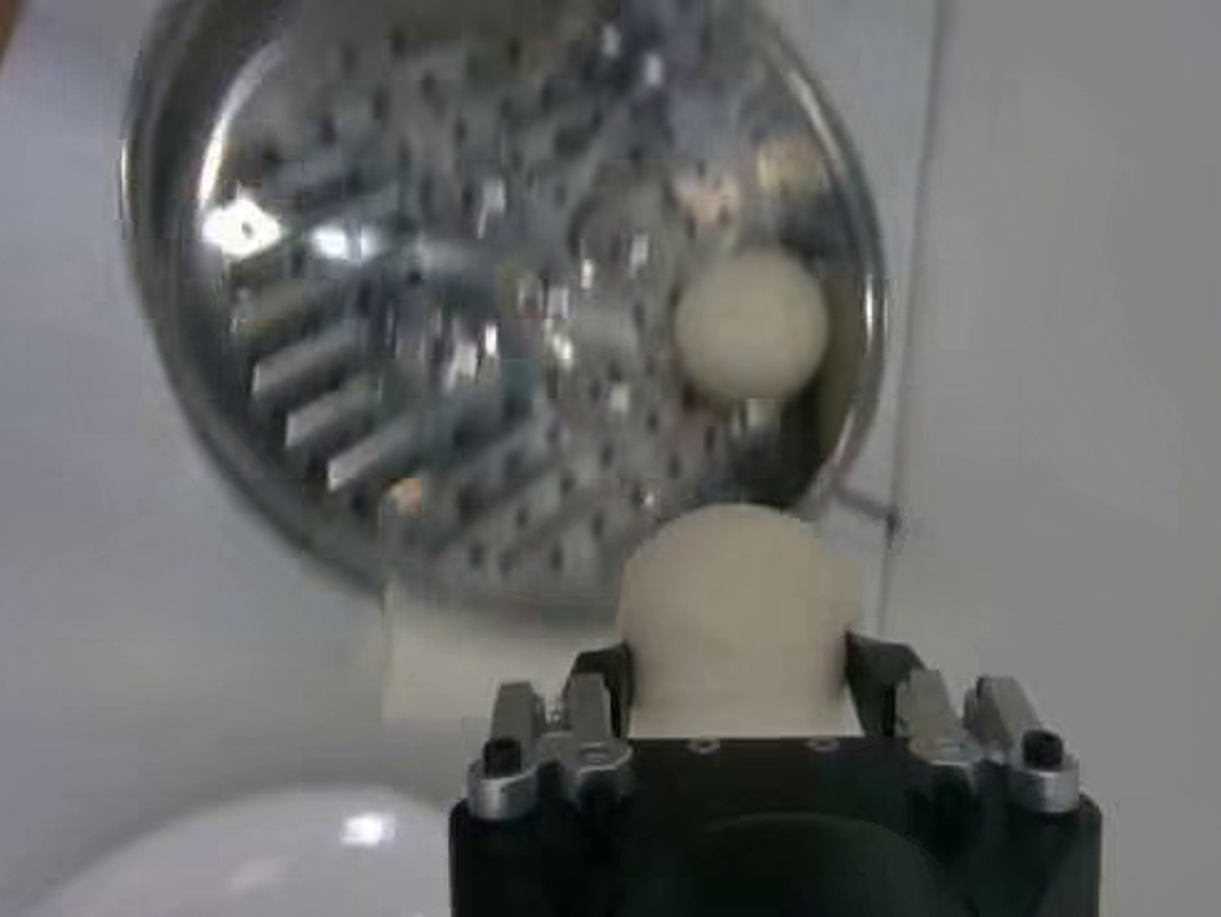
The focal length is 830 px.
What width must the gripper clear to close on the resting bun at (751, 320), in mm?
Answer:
72 mm.
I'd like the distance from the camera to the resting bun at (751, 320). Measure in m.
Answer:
0.39 m.
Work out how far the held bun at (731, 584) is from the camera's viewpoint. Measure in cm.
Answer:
23 cm.
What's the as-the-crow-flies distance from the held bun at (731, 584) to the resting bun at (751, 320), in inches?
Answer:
8 in.
